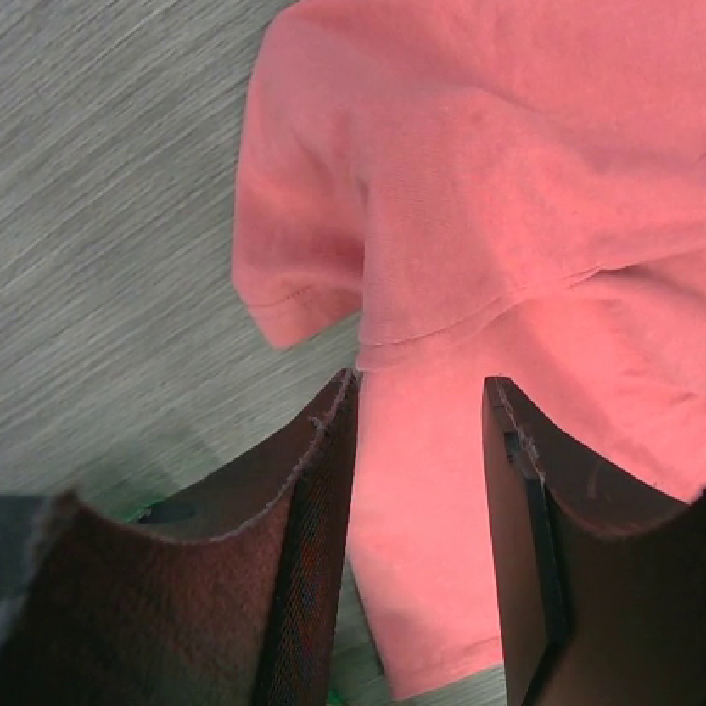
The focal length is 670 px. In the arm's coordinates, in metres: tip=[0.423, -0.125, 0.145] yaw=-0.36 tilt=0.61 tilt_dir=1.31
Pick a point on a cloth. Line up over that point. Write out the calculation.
Cloth: at (632, 153)
Going straight down, the gripper lands at: (440, 311)
Gap right in the picture: about 0.070 m
Gap up in the picture: about 0.044 m
Picture right, in the arm's axes = (cos(yaw), sin(yaw)) = (cos(-0.36), sin(-0.36)) = (0.936, -0.352)
Picture up, in the arm's axes = (-sin(yaw), cos(yaw)) = (0.352, 0.936)
Move = gap right * picture right + gap up * picture up = 0.070 * (0.936, -0.352) + 0.044 * (0.352, 0.936) = (0.081, 0.017) m
New position = tip + move = (0.423, -0.125) + (0.081, 0.017) = (0.504, -0.108) m
Length of the move = sqrt(0.081^2 + 0.017^2) = 0.083 m
Already lined up (within 0.02 m)? 0.083 >= 0.02, so no
